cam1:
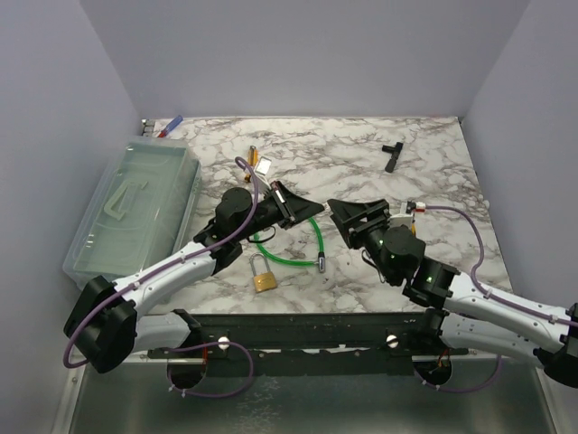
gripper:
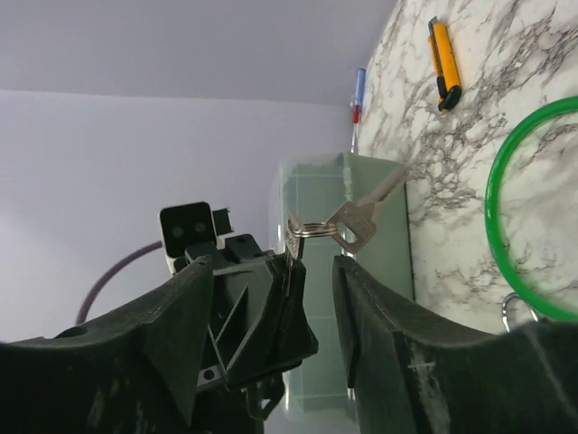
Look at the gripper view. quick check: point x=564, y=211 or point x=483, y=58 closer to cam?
point x=564, y=211

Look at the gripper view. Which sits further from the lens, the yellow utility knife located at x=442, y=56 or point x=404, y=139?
point x=404, y=139

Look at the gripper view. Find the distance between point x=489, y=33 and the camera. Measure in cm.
40.7 cm

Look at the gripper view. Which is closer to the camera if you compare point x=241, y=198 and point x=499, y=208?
point x=499, y=208

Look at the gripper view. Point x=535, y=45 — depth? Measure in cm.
34.5 cm

